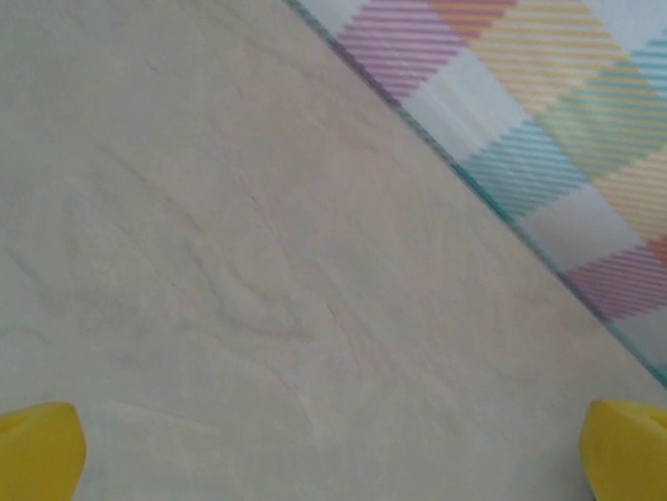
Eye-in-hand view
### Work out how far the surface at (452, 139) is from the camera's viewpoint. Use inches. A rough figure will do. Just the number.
19

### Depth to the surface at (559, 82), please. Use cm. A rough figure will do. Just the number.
41

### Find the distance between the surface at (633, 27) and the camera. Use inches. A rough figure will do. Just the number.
14

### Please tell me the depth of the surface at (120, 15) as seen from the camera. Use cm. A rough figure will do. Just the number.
33

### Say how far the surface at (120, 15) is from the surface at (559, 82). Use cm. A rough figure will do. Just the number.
34

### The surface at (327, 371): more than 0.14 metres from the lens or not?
Yes

